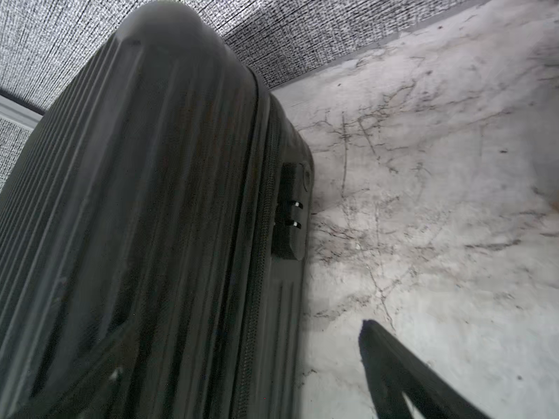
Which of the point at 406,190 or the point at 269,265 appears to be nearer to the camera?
the point at 269,265

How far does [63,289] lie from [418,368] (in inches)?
5.04

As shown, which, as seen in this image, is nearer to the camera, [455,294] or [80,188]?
[80,188]

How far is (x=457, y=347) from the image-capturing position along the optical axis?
18.9 cm

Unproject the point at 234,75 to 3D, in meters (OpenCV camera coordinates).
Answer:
(-0.030, -0.082, 0.148)

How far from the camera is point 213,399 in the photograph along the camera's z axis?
122 mm

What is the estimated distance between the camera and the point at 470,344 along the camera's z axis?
0.187 metres

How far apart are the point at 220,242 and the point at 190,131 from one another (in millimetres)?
60

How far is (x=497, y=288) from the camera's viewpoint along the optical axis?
18.9cm

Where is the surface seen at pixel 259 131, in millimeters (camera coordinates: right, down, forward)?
(-15, -51, 162)

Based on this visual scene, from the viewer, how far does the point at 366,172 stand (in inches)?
10.20

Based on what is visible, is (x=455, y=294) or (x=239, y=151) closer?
(x=239, y=151)

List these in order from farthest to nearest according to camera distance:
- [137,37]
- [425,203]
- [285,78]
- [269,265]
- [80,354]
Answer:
[285,78], [425,203], [269,265], [137,37], [80,354]

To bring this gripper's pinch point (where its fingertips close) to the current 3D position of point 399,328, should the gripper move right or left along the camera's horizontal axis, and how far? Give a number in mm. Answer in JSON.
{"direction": "right", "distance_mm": 108}

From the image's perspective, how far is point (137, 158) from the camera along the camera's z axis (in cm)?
10.3

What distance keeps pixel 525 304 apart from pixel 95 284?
0.837 ft

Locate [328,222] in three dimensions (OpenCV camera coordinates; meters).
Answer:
(0.051, 0.013, 0.264)

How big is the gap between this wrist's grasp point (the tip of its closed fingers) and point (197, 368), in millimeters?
44

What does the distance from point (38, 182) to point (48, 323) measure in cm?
10.0

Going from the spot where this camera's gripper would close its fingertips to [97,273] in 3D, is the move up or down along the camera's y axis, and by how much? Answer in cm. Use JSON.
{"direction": "up", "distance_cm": 2.3}

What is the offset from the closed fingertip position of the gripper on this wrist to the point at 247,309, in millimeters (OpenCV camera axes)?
(-8, 9, 47)

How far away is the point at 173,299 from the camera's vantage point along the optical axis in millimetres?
107

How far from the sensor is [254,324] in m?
0.145

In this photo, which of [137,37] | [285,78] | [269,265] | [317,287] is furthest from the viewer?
[285,78]

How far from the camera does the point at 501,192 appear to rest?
202 millimetres

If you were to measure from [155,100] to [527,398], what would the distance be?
0.273 m

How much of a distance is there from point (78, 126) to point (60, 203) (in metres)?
0.045
